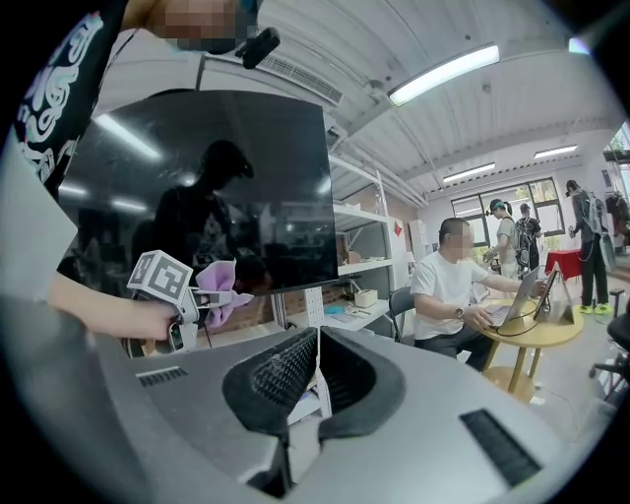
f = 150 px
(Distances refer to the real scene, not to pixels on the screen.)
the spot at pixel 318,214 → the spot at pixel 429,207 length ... 5392 mm
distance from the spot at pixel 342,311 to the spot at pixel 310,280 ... 1018 mm
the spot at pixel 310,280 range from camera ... 434 mm
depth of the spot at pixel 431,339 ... 748 mm
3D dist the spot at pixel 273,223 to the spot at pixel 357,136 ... 2397 mm
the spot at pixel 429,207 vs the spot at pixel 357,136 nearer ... The spot at pixel 357,136
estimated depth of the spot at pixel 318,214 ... 457 mm
